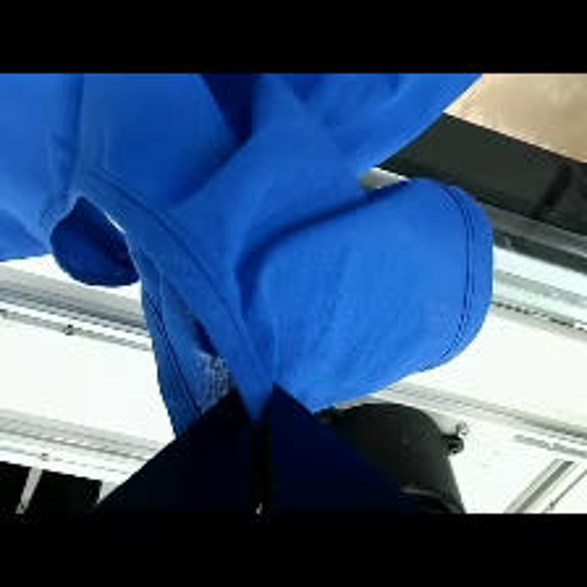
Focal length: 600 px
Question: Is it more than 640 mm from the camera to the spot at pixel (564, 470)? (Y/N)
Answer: N

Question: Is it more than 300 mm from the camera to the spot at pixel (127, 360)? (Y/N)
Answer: Y

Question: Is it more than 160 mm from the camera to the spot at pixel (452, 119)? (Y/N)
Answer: Y

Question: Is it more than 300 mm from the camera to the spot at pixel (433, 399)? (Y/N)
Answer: Y

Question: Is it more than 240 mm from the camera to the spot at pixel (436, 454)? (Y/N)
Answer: Y

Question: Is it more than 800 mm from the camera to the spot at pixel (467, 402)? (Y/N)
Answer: N

